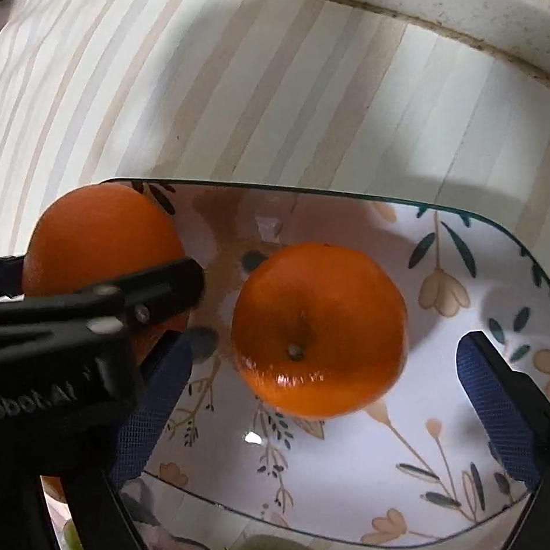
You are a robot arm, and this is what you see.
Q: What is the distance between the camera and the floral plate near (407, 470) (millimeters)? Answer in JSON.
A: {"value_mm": 138}
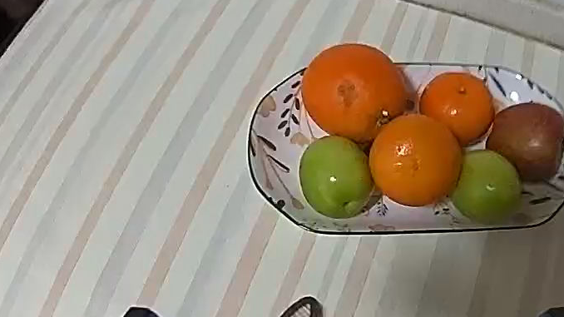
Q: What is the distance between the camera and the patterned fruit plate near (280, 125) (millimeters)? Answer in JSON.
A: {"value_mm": 424}
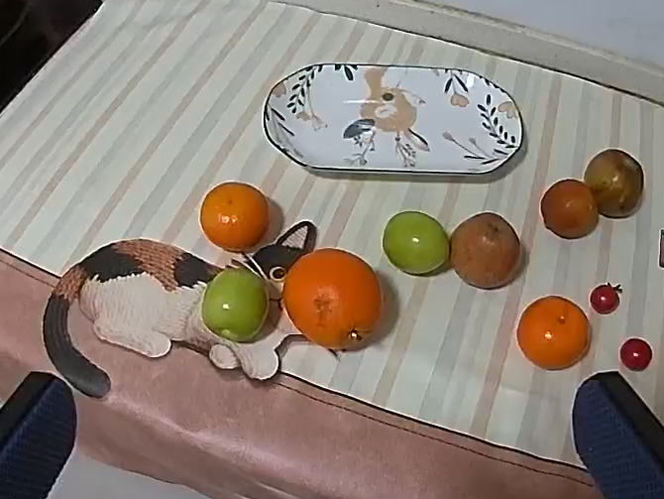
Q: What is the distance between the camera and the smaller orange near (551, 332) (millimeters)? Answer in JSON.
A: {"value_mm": 464}
